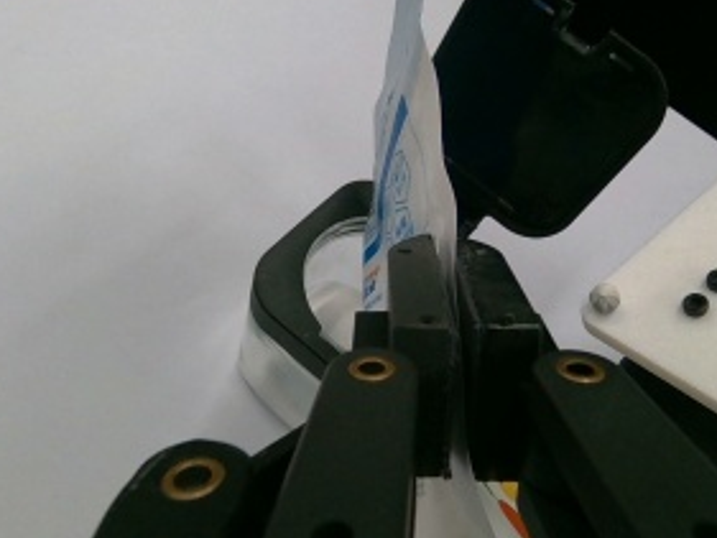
[request] camera to the spot at column 590, row 121 distance pls
Answer in centimetres.
[reply] Depth: 17.1 centimeters.
[request] Give me the range from the camera to the spot at column 595, row 266. Answer in centimetres.
[reply] 33.4 centimeters or so.
[request] How far is the spot at column 233, row 54 from me, looking through this camera (centimetres)?
[reply] Looks like 34.6 centimeters.
[request] How far away from the viewer does the spot at column 552, row 123 sit (centimetres)?
[reply] It's about 17.7 centimeters away.
[request] how far away is the spot at column 253, row 95 from the camera in this shot
Answer in centimetres.
[reply] Maybe 33.2 centimeters.
[request] What depth does the camera see the spot at column 179, row 235 at (centimetres)?
[reply] Around 27.1 centimeters.
